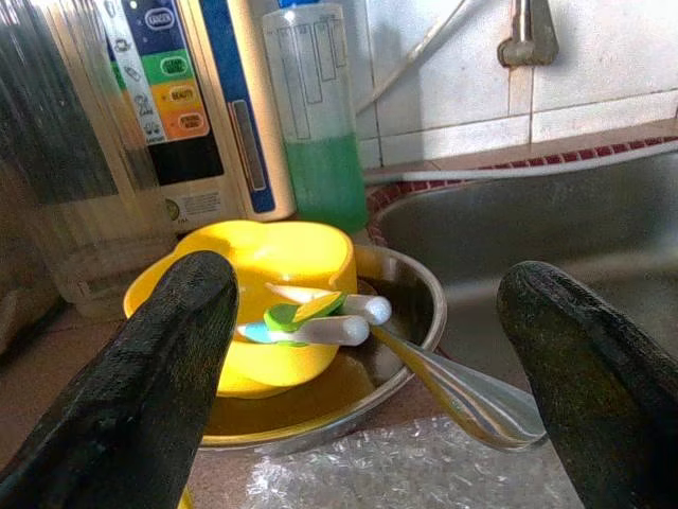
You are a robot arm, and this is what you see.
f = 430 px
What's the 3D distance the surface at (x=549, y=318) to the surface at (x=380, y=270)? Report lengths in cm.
Around 16.3 cm.
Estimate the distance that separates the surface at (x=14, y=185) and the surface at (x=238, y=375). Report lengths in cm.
Around 20.6 cm.
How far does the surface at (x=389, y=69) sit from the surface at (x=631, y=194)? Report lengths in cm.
Around 30.1 cm.
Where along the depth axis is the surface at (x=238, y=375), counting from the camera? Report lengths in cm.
Around 15.1 cm.
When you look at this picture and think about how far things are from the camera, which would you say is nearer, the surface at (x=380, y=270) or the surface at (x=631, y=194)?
The surface at (x=380, y=270).
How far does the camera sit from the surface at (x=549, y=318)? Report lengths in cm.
Around 8.2 cm.
